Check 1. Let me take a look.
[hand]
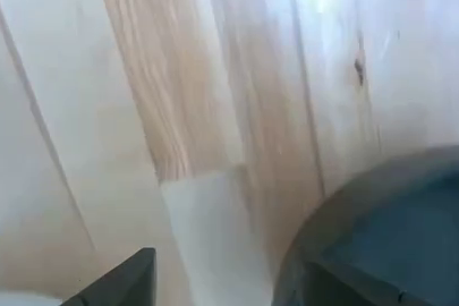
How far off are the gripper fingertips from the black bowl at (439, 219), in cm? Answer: approx 13.1 centimeters
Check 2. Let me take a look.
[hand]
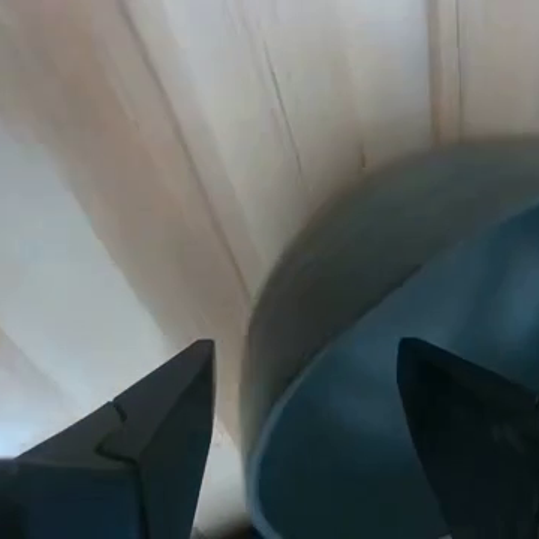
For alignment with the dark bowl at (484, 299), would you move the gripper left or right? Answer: Right, no doubt.
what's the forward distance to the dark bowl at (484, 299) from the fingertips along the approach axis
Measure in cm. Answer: Something like 7.8 centimeters.
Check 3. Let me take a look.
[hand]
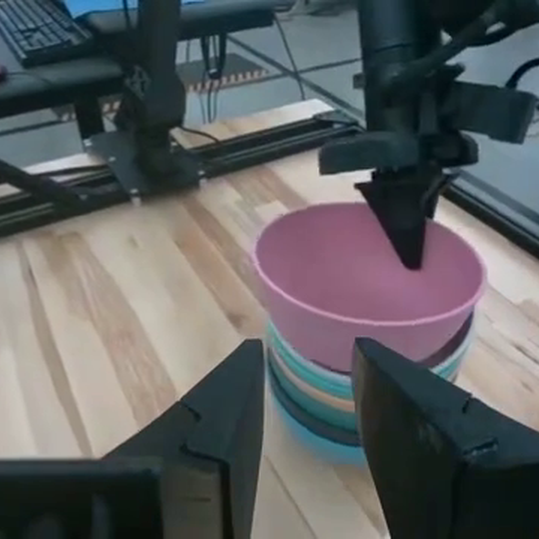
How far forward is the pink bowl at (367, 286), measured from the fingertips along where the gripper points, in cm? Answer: The pink bowl at (367, 286): 24.9 centimeters.
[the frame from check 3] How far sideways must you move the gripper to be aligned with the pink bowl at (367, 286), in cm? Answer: My estimate is 7.1 centimeters right.
